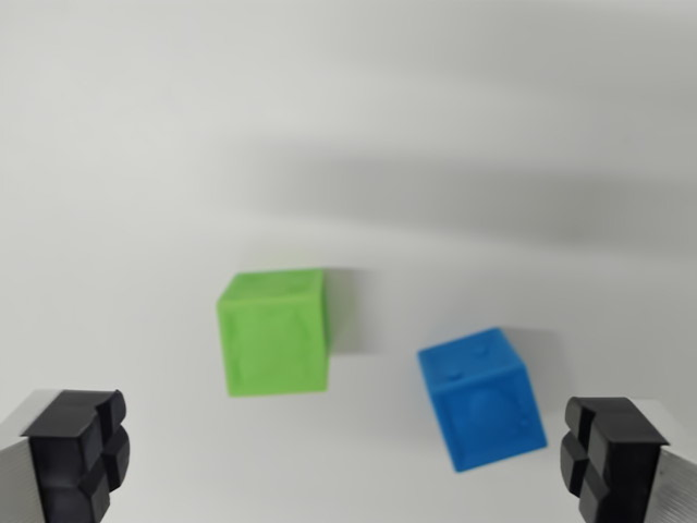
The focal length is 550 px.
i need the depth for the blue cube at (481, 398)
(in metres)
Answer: Estimated at 0.303 m.
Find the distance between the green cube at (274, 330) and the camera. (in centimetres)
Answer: Estimated at 28.6 cm.
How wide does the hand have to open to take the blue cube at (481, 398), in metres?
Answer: Maybe 0.054 m.
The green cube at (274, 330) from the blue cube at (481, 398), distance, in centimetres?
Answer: ~11.9 cm
